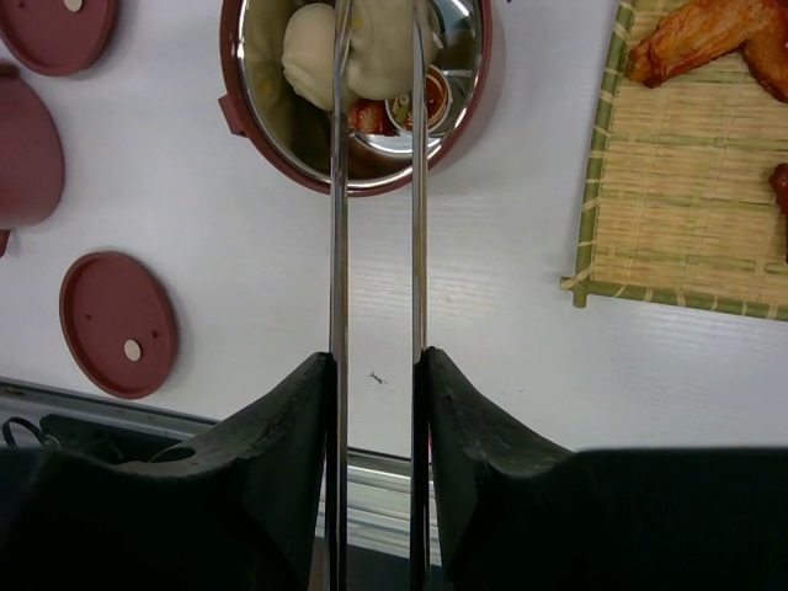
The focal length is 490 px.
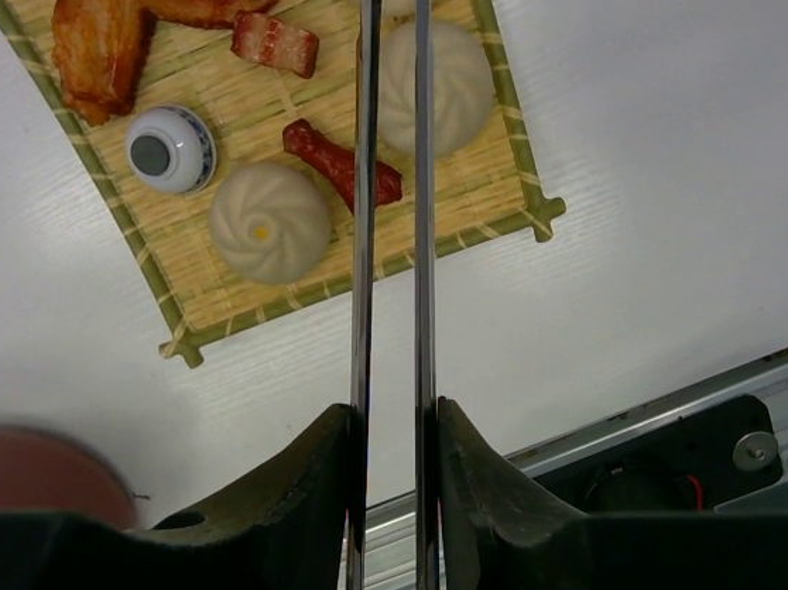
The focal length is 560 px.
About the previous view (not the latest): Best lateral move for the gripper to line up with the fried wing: right.
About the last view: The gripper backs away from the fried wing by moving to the right.
